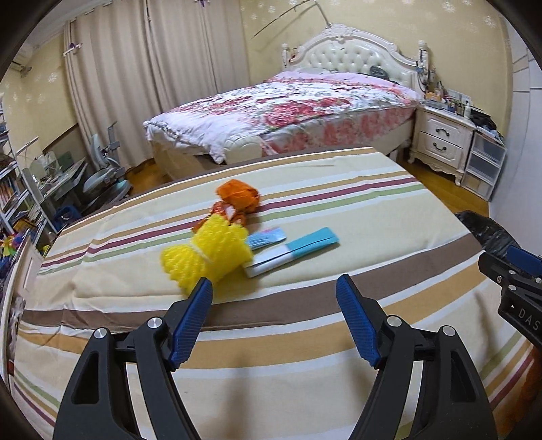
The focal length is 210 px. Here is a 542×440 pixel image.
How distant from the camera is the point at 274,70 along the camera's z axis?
2441 mm

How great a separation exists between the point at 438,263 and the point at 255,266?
0.588 ft

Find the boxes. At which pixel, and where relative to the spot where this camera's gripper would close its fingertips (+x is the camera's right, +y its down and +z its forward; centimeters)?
[294, 250], offset (1.9, -1.4, 5.7)

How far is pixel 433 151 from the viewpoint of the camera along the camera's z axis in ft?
4.078

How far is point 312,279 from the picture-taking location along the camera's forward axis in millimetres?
172

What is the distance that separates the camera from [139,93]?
5.657 feet

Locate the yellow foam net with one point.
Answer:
[206,255]

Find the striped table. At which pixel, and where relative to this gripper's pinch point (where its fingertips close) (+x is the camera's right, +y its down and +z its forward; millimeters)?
(338, 210), offset (76, -55, 101)

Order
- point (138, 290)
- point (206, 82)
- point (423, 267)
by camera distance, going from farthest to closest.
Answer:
point (206, 82)
point (138, 290)
point (423, 267)

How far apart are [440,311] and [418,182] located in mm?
204

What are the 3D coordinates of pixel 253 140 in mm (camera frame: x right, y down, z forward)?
(-46, -201, 450)

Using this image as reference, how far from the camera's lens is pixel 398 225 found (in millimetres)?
199

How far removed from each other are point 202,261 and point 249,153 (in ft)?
1.193

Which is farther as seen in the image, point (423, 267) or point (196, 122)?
point (196, 122)

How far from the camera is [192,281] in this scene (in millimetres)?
143

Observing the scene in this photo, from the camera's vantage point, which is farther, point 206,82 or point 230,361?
point 206,82

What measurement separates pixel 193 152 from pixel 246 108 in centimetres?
27.0

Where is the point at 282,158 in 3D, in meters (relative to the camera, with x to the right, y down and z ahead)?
(0.016, -0.119, 0.347)

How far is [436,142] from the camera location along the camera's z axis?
46.45 inches

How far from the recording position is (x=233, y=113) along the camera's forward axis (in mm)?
655
